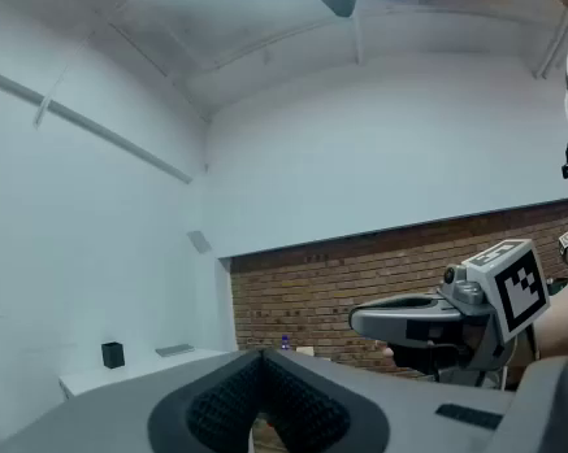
Depth of the table seen at x=138, y=366 from the viewer in meters?
0.79 m.
the depth at the spot at x=135, y=330 in meters?
0.91 m.
How far away does the spot at x=154, y=192 sit from the point where this was shot in meters?
1.35 m.
If I drew a straight line from the spot at x=268, y=207 to the table seen at x=138, y=366, how long would it be in meters?
1.53 m.
Guess how far the spot at x=268, y=207 is from the lens. Report lengths in meters.
1.71 m.
Estimate depth: the spot at x=203, y=197. Report lengths in meters.
1.89 m.
Estimate, in the real 3D scene, the distance from the spot at x=260, y=103 to the spot at x=203, y=197. Report lengths in meters.
1.25 m.
How far off is the spot at x=135, y=330 from the spot at x=243, y=205 in meters?
1.32 m.
